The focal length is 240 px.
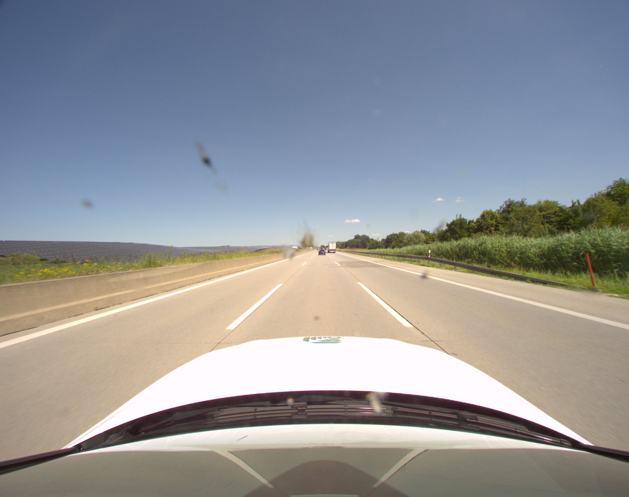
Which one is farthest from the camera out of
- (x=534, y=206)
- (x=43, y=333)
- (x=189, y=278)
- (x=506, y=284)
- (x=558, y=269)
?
(x=534, y=206)

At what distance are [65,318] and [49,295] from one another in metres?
0.61

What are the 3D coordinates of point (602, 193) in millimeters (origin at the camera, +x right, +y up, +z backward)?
(37090, 6922, -30769)

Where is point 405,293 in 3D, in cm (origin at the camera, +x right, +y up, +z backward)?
(286, -151, -776)

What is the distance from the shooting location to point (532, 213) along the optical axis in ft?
110

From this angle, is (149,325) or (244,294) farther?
(244,294)

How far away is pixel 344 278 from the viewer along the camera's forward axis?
465 inches

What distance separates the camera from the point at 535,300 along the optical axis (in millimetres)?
6551

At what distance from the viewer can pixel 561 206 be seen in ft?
100

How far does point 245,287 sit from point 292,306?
13.4 feet

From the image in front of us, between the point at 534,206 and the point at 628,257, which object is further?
the point at 534,206

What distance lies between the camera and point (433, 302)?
6475 mm

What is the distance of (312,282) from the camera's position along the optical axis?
35.2 ft

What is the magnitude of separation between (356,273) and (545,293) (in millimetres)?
8664

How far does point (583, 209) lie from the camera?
2626 cm

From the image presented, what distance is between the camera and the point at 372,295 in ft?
24.8

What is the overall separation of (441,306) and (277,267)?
16.2 meters

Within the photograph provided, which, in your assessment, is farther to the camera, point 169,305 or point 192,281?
point 192,281

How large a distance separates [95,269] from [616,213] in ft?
151

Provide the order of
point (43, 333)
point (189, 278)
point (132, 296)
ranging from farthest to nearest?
point (189, 278), point (132, 296), point (43, 333)

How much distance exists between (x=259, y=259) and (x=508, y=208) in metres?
47.5

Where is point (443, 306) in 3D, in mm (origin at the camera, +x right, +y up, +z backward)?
(3183, -1498, -6007)

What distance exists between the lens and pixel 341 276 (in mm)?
13182
